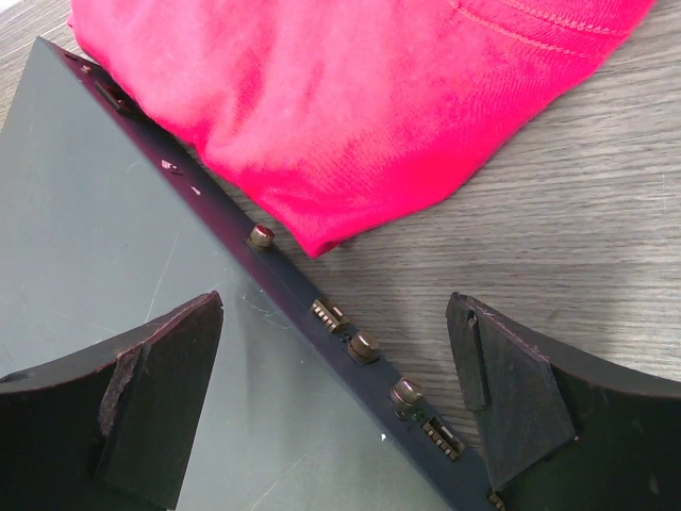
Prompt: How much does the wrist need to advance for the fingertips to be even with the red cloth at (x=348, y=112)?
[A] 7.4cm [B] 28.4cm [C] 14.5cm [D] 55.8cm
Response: A

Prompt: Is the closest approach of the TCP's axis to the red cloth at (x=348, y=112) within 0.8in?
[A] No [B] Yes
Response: A

